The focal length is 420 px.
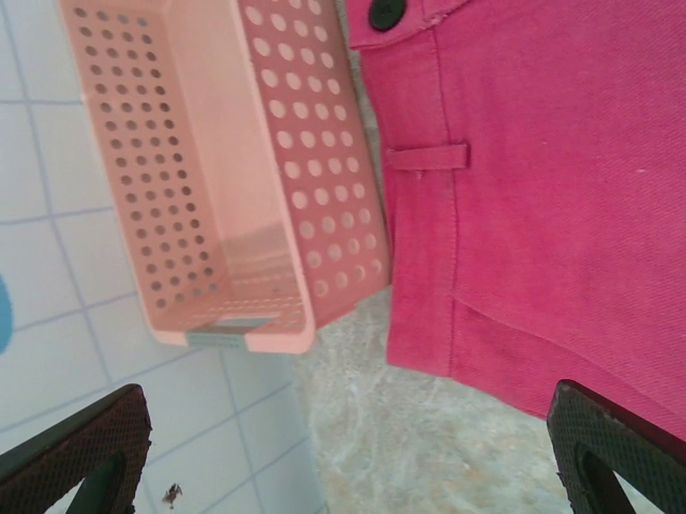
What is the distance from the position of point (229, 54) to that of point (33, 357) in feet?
0.857

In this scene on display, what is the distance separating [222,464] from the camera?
37.9 cm

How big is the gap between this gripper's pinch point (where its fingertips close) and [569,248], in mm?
140

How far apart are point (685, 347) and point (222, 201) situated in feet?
1.080

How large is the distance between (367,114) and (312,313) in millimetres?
128

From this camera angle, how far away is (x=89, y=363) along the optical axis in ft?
1.028

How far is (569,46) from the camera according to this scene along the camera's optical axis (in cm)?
16.9

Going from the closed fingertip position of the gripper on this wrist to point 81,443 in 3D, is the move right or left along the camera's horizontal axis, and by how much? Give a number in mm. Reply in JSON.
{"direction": "left", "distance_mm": 47}

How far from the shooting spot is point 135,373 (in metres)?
0.335

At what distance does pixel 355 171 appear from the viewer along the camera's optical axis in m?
0.238

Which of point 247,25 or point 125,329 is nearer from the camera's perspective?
point 247,25

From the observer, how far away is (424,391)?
0.269 meters

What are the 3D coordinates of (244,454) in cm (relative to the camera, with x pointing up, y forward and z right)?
(-18.4, 39.6, -9.2)

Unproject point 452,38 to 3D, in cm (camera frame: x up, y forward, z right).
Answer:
(10.4, 19.5, 5.2)

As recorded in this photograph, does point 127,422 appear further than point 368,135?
No

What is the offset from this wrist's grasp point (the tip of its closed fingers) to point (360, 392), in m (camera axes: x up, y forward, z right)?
(-0.064, 0.215, 0.012)

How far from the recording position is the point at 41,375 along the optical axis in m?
0.292

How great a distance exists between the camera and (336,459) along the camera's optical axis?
0.351 m

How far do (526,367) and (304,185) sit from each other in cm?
14.3

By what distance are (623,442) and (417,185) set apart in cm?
17.4

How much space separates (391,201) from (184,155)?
22.0cm

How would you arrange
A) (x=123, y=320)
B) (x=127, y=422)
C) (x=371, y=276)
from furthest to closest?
(x=123, y=320) → (x=371, y=276) → (x=127, y=422)

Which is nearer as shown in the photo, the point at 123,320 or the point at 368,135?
the point at 368,135

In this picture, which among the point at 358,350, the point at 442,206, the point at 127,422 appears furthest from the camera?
the point at 358,350

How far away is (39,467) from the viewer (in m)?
0.063

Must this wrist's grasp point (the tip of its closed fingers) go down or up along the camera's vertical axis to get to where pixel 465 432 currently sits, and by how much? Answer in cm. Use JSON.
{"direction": "down", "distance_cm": 7.2}

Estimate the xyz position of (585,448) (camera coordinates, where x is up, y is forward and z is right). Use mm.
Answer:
(-36, 81, 48)
